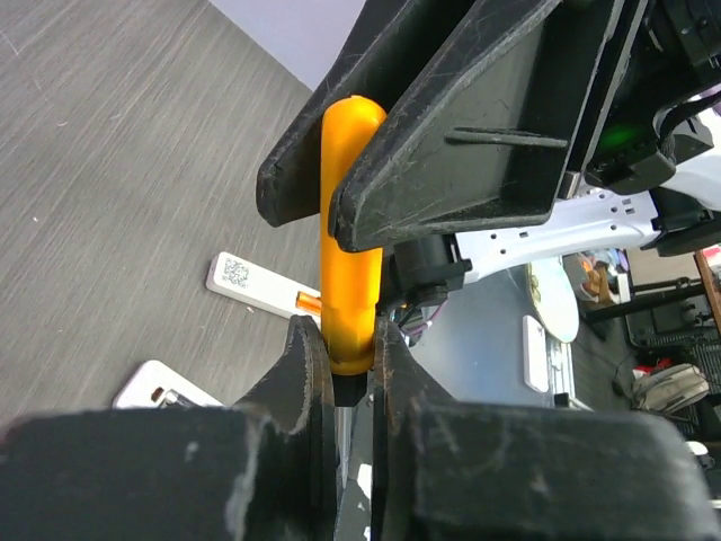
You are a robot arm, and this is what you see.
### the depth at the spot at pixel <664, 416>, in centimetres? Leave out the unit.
311.6

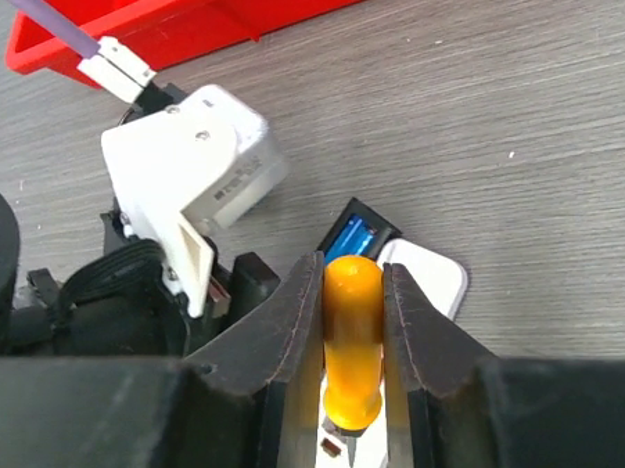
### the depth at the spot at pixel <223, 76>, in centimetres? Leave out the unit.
42.3

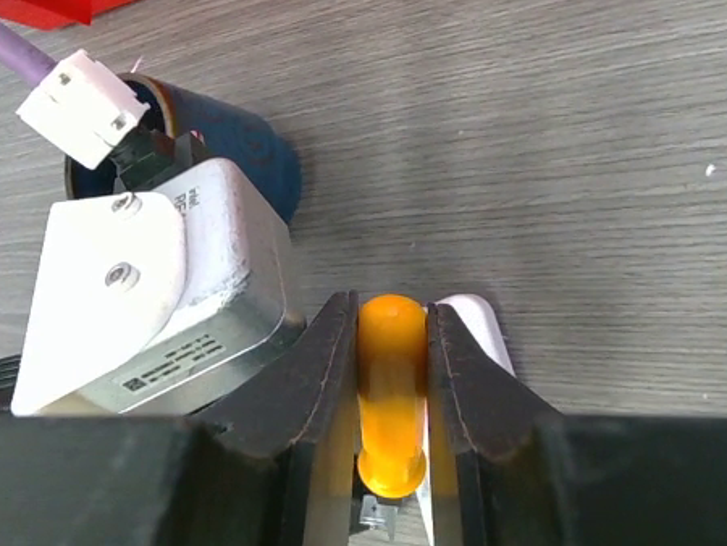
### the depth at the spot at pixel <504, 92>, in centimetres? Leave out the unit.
23.7

